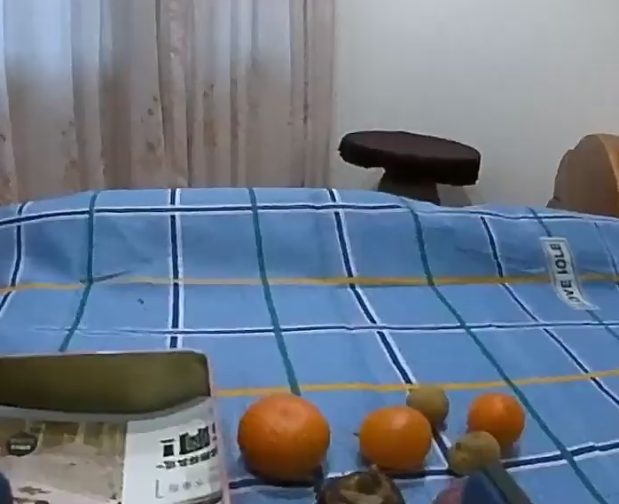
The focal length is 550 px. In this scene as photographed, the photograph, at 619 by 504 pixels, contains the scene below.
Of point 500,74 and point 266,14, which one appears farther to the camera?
point 500,74

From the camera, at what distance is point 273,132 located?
7.308 ft

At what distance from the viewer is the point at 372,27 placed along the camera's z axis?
253.4cm

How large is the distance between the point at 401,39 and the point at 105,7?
1.639 metres

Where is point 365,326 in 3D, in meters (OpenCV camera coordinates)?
(0.045, 0.058, 0.423)

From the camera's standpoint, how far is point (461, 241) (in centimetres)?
52.3

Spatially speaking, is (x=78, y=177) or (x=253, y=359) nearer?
(x=253, y=359)

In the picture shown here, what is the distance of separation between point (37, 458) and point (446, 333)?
0.313 m

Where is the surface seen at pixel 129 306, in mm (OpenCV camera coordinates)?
(-147, 44, 428)

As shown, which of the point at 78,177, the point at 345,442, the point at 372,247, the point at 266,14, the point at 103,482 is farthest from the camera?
the point at 266,14

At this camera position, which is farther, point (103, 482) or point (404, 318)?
point (404, 318)

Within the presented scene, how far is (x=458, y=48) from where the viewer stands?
2.460 m

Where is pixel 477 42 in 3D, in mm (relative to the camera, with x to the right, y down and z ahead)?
(834, -1026, 2422)

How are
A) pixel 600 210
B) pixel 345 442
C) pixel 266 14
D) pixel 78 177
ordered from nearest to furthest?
pixel 345 442, pixel 78 177, pixel 600 210, pixel 266 14

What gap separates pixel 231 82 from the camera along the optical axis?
188.1cm

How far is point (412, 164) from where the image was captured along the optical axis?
2.124m

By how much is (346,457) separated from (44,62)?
121.6cm

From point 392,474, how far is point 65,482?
0.573 ft

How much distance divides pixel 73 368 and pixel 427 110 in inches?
100.45

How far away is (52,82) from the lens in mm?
1166

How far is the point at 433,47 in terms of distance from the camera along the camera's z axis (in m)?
2.496

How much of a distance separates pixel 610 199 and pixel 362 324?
1285 mm

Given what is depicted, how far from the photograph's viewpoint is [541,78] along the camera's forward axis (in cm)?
236.9
